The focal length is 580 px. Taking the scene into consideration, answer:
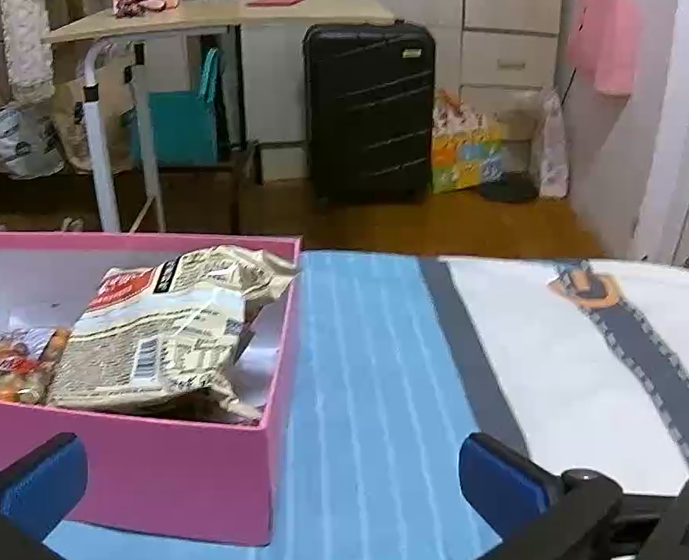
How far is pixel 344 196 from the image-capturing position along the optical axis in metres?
1.74

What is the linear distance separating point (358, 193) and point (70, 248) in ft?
4.31

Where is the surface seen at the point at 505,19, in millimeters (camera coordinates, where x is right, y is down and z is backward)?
(535, -830, -1703)

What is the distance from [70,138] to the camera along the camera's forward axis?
1.46 metres

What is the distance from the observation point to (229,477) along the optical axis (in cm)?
30.5

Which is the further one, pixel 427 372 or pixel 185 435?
pixel 427 372

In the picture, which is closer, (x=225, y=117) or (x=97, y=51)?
(x=97, y=51)

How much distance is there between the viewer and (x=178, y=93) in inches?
56.23

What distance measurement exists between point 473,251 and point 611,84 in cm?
60.1

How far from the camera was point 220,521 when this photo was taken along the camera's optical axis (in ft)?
1.08

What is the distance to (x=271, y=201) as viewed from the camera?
1.77m

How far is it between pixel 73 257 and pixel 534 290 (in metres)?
0.45

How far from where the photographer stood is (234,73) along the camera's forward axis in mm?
1712

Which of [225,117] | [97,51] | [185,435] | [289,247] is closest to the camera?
[185,435]

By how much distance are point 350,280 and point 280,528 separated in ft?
0.98

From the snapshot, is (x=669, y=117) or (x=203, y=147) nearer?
(x=669, y=117)

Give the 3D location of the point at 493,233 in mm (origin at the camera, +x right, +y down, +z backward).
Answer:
(431, -134, -1652)

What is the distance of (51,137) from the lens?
1.51 meters

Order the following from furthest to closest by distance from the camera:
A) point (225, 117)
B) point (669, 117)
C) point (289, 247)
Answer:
point (225, 117)
point (669, 117)
point (289, 247)

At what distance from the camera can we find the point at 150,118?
1.29 metres

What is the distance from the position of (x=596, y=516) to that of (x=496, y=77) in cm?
192.2

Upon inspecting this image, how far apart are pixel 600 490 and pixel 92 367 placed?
343mm

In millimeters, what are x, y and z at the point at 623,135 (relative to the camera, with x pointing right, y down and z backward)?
(771, -393, -1440)
